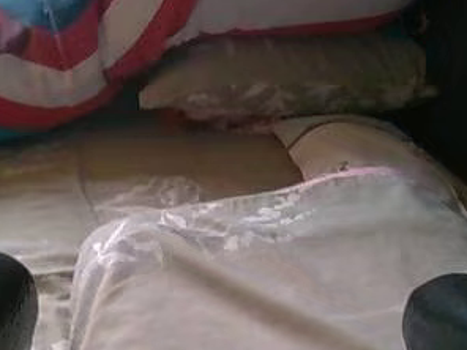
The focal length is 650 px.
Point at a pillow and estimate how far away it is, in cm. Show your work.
Location: (221, 79)
Edges: (146, 83), (425, 72)
Size in pixels = √((425 − 146)² + (83 − 72)²) = 279 px
Actual size ≈ 39.0 cm
Depth = focal length × actual size ÷ size in pixels = 650 × 39.0 ÷ 279 = 90.9 cm
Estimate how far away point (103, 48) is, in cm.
82.8
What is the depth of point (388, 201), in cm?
58.8
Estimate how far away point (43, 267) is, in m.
0.710
